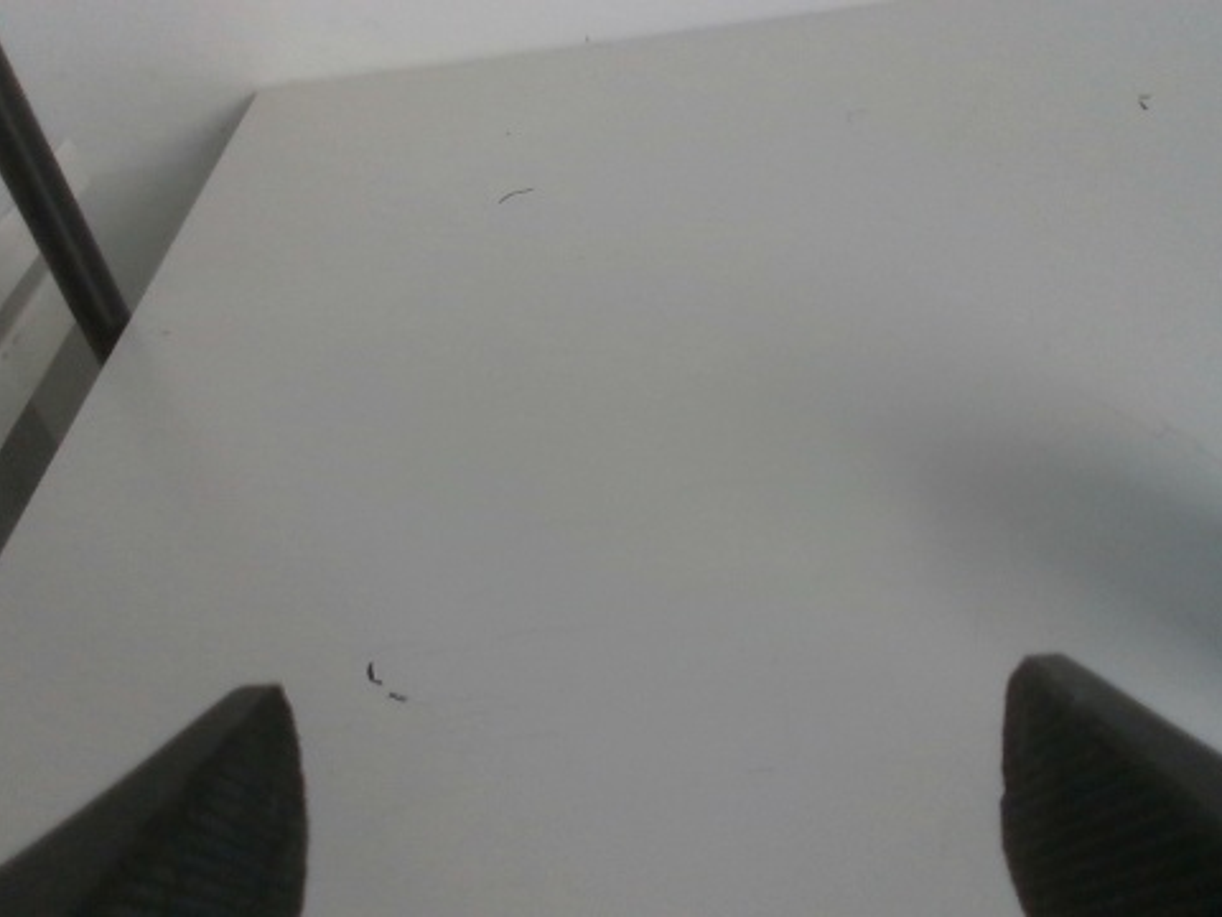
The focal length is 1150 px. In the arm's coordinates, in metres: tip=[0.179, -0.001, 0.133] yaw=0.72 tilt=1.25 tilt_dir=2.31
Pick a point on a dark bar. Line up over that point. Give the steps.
Dark bar: pixel (31, 166)
Spot straight below the gripper: below the picture
Gap right in the picture ≈ -0.214 m
Gap up in the picture ≈ 0.311 m
Picture right, in the arm's axes = (cos(yaw), sin(yaw)) = (cos(0.72), sin(0.72)) = (0.752, 0.659)
Picture up, in the arm's axes = (-sin(yaw), cos(yaw)) = (-0.659, 0.752)
Move = gap right × picture right + gap up × picture up = -0.214 × (0.752, 0.659) + 0.311 × (-0.659, 0.752) = (-0.366, 0.093) m
Target = tip + move = (0.179, -0.001) + (-0.366, 0.093) = (-0.187, 0.092) m
Length of the move = √((-0.366)² + 0.093²) = 0.378 m
Lined up to begin with (within 0.02 m)? 0.378 ≥ 0.02, so no
